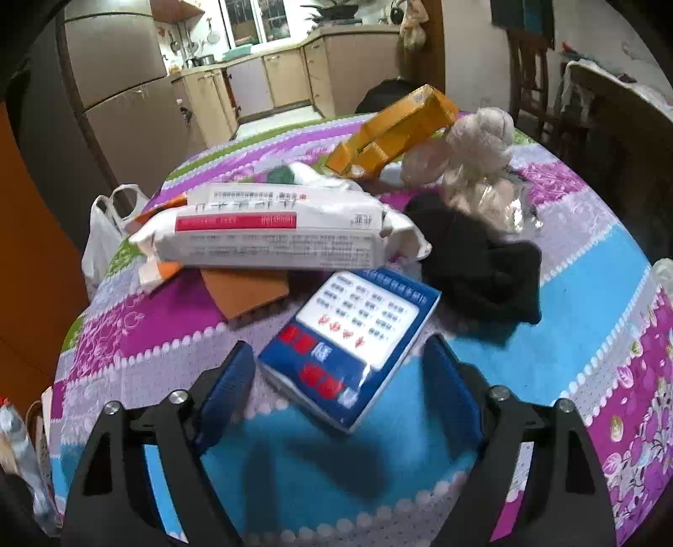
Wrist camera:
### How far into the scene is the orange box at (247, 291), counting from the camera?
4.9 inches

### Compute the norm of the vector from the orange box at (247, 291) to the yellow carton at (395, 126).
5.6 inches

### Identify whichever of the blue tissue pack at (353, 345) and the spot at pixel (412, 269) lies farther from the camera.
The spot at pixel (412, 269)

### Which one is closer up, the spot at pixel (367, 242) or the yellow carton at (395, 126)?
The spot at pixel (367, 242)

